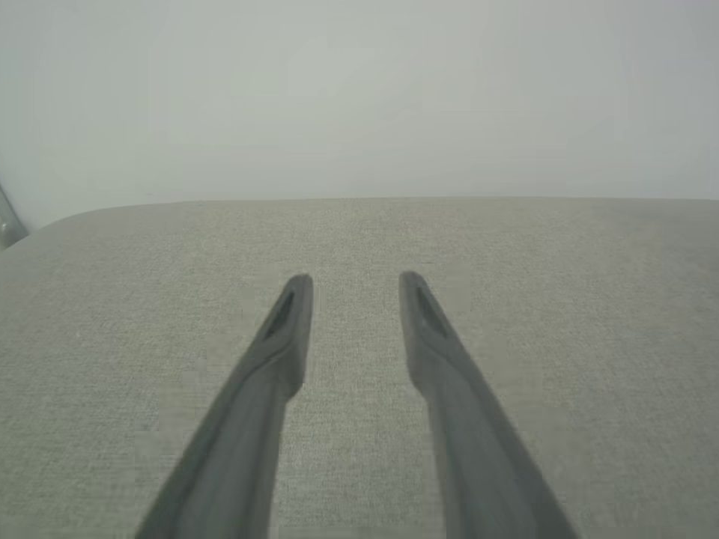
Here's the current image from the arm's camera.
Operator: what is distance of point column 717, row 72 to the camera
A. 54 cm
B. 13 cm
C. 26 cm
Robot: A. 54 cm
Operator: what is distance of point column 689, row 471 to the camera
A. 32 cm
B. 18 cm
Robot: B. 18 cm
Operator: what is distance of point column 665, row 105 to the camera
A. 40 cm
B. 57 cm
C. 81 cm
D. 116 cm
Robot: B. 57 cm
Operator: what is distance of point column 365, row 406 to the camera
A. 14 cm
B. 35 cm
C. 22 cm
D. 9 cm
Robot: C. 22 cm
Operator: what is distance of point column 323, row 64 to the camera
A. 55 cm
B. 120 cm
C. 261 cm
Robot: A. 55 cm
